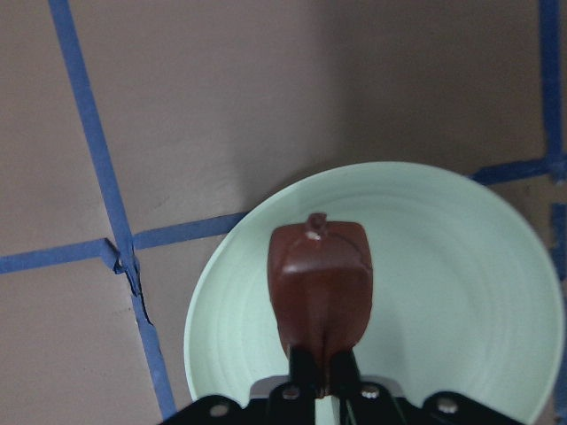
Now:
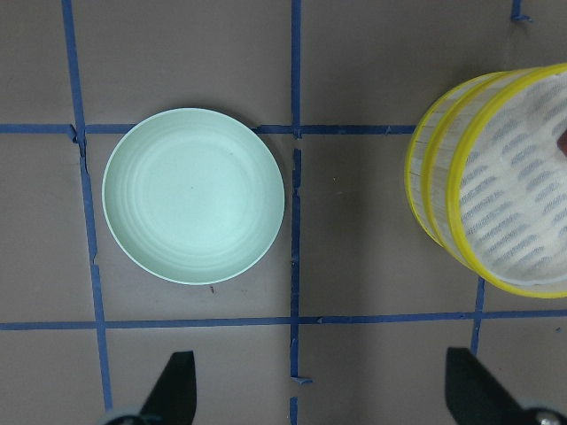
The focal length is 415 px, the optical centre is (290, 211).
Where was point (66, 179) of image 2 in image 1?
[116, 340]
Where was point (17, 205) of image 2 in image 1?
[45, 392]
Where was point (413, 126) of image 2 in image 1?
out of view
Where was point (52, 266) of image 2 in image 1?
out of view
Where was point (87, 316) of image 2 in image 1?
out of view
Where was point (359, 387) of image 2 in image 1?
out of view
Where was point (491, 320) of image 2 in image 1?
out of view
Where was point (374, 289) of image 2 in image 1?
out of view
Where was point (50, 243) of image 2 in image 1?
out of view
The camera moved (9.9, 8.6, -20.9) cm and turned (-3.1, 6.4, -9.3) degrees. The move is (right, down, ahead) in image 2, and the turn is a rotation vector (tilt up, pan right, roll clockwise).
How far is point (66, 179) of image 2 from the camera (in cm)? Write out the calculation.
Match in image 1: (116, 340)
Lens distortion: small
Corrected for the turn = (116, 340) rotated by (3.1, -6.4, 9.3) degrees = (44, 288)
Shift in y = 288 - 179 = 109 px
Pixels from centre = 288 - 211 = 77 px
Depth = (focal length * move down - pixels from centre * move ahead) / shift = (415 * 8.6 - 77 * (-20.9)) / 109 = (3569 - (-1609.3)) / 109 = 5178.3 / 109 = 47.5 cm
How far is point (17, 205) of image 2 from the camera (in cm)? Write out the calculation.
Match in image 1: (45, 392)
Lens distortion: small
Corrected for the turn = (45, 392) rotated by (3.1, -6.4, 9.3) degrees = (-43, 331)
Shift in y = 331 - 205 = 126 px
Pixels from centre = 331 - 211 = 120 px
Depth = (focal length * move down - pixels from centre * move ahead) / shift = (415 * 8.6 - 120 * (-20.9)) / 126 = (3569 - (-2508)) / 126 = 6077 / 126 = 48.2 cm
